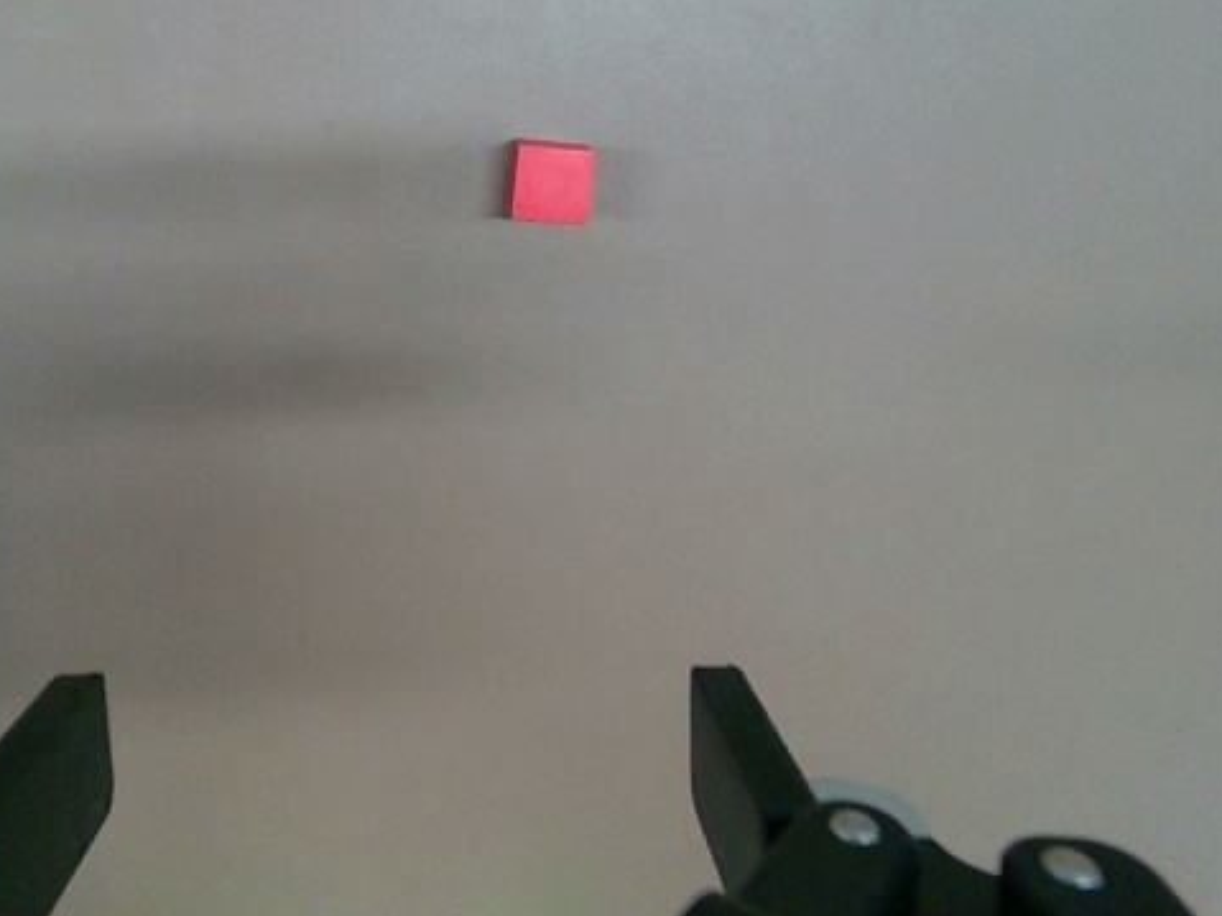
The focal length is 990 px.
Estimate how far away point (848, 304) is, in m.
0.507
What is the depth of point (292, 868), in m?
0.596
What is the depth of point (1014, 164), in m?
0.488
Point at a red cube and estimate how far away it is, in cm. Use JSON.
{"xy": [554, 172], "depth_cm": 45.8}
